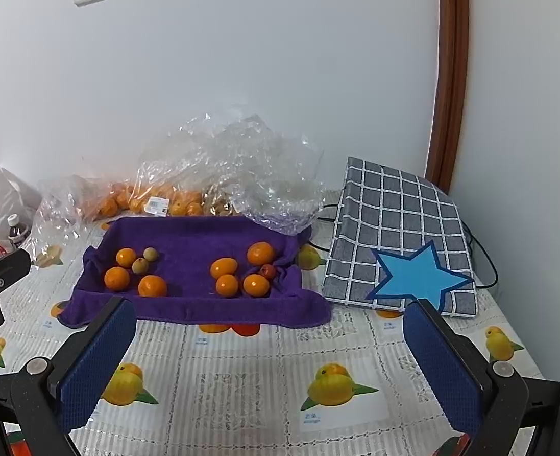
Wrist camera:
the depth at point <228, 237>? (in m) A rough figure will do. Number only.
0.56
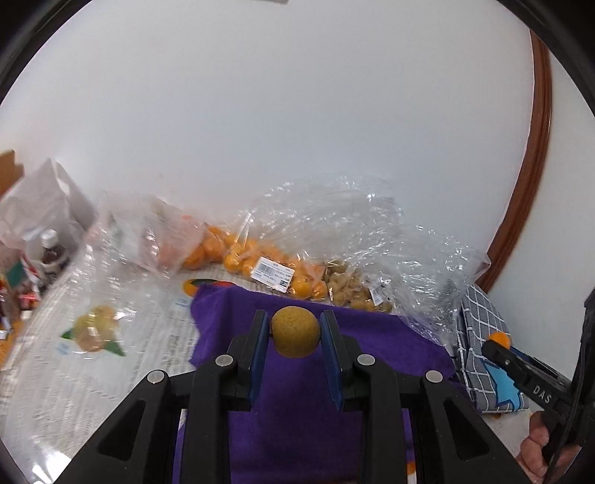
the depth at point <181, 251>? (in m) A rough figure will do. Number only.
0.29
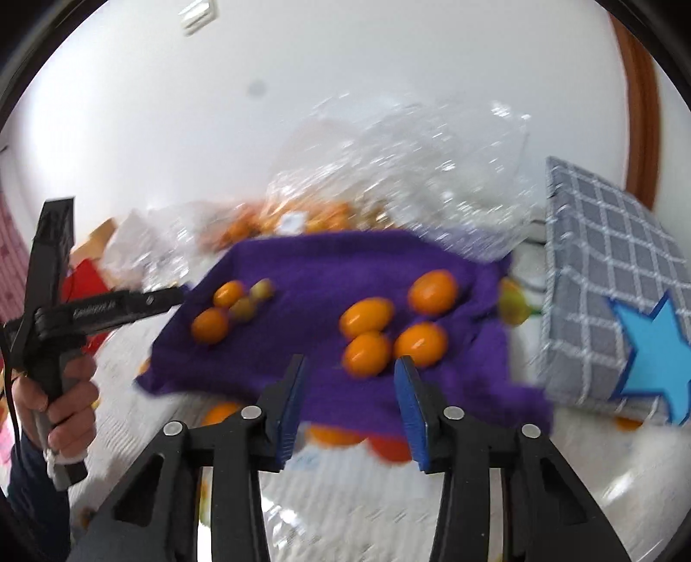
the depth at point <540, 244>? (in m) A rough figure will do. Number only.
0.27
